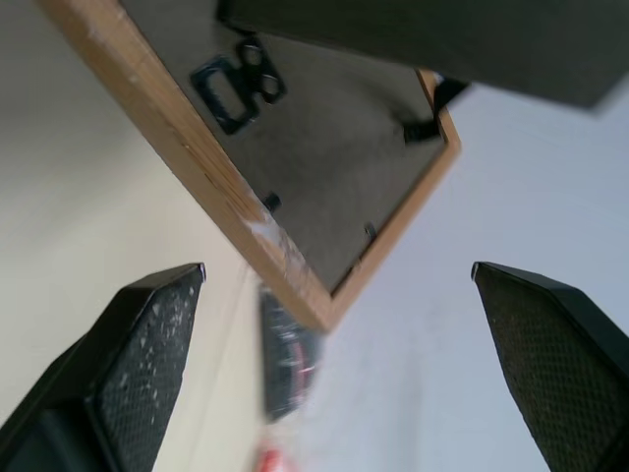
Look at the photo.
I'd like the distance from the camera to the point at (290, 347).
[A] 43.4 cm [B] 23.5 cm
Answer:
A
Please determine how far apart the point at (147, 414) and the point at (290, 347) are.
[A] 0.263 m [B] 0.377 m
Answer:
B
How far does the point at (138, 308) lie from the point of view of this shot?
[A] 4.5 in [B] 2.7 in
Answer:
B
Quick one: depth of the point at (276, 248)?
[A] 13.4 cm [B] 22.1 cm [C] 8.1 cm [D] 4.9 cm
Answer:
A
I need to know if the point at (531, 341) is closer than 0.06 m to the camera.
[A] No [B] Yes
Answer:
A
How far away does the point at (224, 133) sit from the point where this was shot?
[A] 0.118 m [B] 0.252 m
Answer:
A
